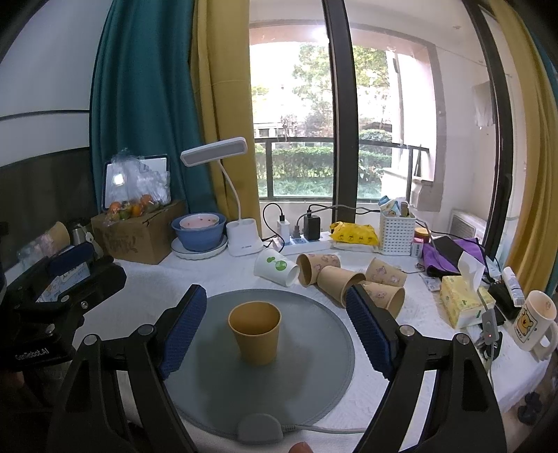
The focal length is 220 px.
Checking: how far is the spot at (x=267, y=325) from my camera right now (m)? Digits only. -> 0.287
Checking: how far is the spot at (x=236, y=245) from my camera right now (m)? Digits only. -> 0.621
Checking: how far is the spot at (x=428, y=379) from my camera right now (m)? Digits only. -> 0.189
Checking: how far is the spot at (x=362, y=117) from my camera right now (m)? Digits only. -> 1.966
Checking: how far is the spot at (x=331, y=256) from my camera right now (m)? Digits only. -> 0.465
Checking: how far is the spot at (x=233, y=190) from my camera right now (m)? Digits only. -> 0.568
